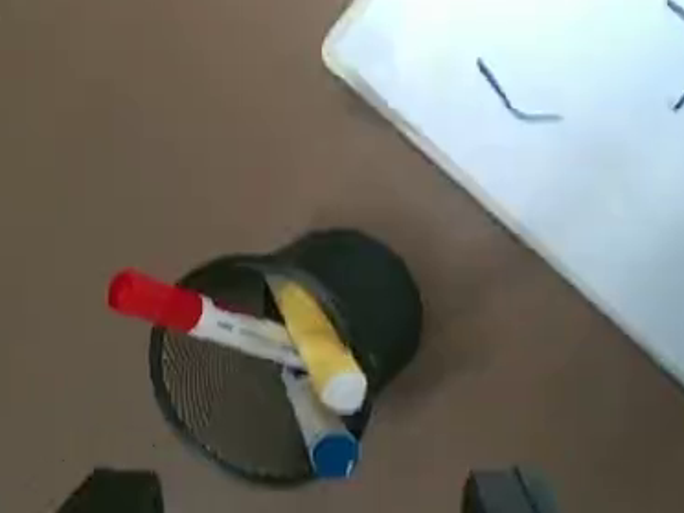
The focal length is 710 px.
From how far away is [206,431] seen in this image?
28.0 centimetres

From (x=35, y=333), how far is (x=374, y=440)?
209mm

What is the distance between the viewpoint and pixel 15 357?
16.75 inches

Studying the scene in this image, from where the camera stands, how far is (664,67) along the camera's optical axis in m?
0.281

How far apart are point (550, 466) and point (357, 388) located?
0.470ft

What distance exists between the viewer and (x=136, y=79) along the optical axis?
366 millimetres

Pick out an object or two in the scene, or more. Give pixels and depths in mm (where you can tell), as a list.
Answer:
- blue pen (319, 433): 234 mm
- red-topped pen (190, 309): 255 mm
- black mesh pen cup (368, 296)

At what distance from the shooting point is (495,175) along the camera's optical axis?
0.311 metres

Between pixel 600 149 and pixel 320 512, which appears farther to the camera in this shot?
pixel 320 512

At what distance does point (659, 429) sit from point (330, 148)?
0.643 ft

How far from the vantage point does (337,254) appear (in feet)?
1.022

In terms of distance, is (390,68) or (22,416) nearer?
(390,68)

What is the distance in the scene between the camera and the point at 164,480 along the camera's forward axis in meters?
0.404

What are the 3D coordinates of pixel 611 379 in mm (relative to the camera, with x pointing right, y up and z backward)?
(120, -55, -312)

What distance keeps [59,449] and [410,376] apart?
22.6 cm

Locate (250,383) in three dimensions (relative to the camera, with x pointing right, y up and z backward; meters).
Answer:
(-0.037, -0.051, -0.288)

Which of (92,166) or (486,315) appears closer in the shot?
(486,315)

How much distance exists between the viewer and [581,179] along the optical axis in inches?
11.78
